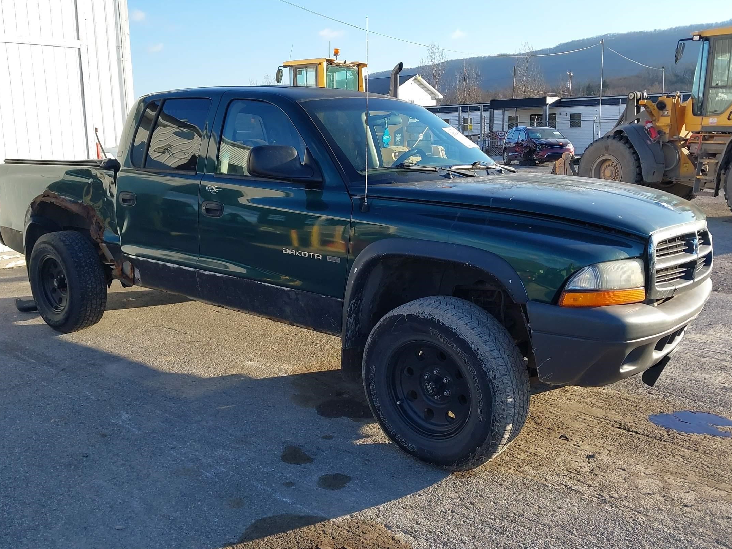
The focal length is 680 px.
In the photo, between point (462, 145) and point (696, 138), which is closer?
point (462, 145)

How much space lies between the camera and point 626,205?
3507 millimetres

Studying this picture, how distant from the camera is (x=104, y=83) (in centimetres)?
991

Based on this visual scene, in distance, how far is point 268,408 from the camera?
4.26 meters

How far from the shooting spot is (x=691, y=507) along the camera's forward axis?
3.15 m

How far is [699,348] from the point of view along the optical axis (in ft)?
17.6

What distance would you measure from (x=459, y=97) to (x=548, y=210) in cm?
7421

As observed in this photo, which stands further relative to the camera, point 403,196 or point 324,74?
point 324,74

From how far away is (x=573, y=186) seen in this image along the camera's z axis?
3.90 meters

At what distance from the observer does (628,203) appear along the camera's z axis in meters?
3.56

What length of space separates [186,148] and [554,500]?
3.26 m

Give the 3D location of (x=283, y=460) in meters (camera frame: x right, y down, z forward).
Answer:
(-0.43, 0.98, 3.57)

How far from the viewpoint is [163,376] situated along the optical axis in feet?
15.8

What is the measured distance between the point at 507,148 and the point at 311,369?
24762 millimetres

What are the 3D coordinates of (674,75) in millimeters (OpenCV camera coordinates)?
(6825, -4398, 15285)

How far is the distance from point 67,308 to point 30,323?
881mm

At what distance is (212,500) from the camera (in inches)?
125

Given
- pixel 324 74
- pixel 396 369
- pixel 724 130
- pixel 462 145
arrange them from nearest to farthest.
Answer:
pixel 396 369
pixel 462 145
pixel 724 130
pixel 324 74

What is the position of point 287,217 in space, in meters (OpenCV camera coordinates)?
(-0.47, -0.34, 4.05)

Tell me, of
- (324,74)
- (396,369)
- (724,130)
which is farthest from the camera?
(324,74)

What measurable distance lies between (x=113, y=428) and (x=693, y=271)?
11.0ft

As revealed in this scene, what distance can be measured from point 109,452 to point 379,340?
1.59 metres

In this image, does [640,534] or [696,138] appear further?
[696,138]
